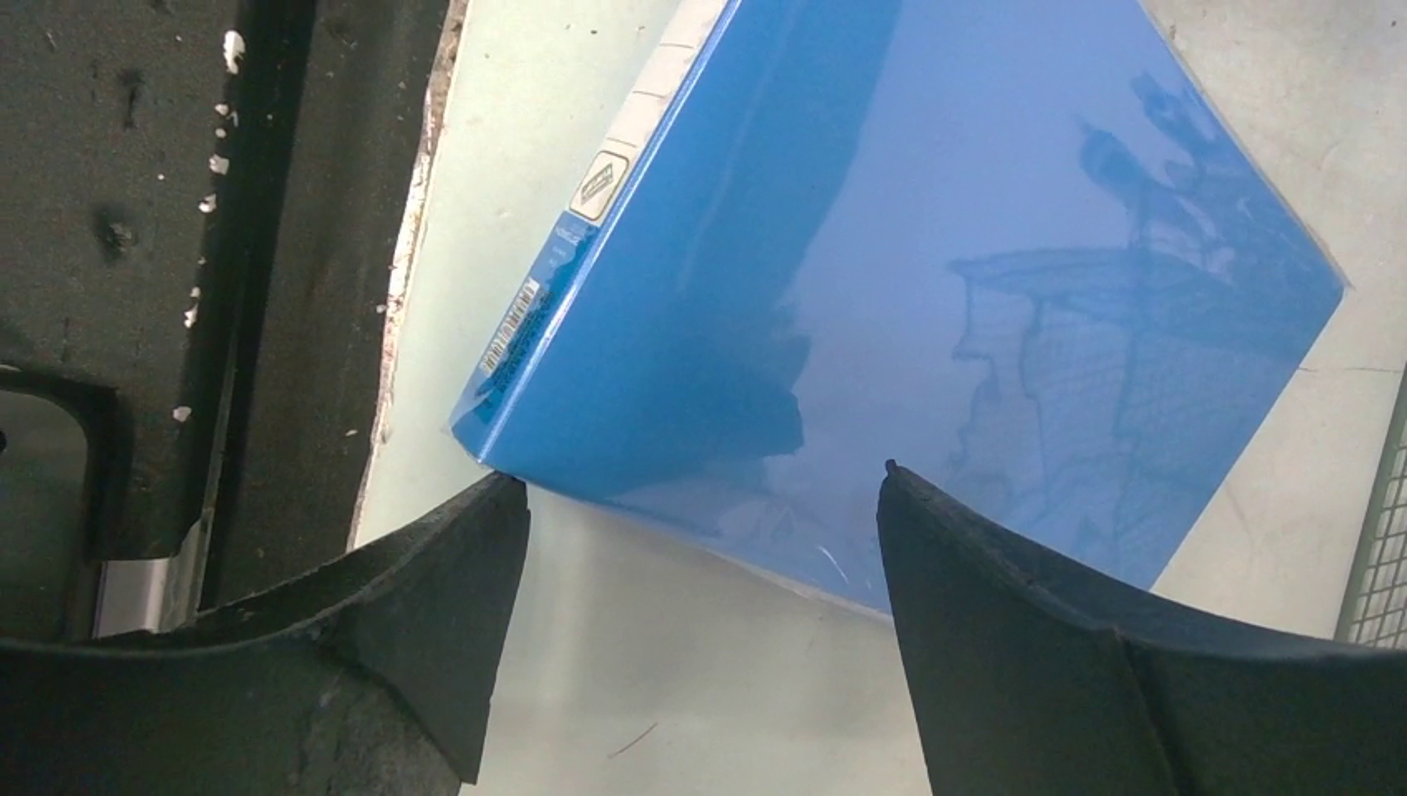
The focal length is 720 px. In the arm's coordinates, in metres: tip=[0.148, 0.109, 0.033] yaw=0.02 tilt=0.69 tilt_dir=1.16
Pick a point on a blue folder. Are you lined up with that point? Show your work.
Blue folder: at (929, 249)
Going straight down, the gripper lands at: (688, 464)
Offset right in the image ≈ 0.061 m
Offset up in the image ≈ 0.046 m
Image right, in the arm's axes = (cos(yaw), sin(yaw)) = (cos(0.02), sin(0.02)) = (1.000, 0.020)
Image up, in the arm's axes = (-sin(yaw), cos(yaw)) = (-0.020, 1.000)
Move = offset right × image right + offset up × image up = 0.061 × (1.000, 0.020) + 0.046 × (-0.020, 1.000) = (0.060, 0.047) m
New position = tip + move = (0.148, 0.109) + (0.060, 0.047) = (0.208, 0.156) m
Length of the move = √(0.060² + 0.047²) = 0.076 m
Lined up (within 0.02 m)? 0.076 ≥ 0.02, so no
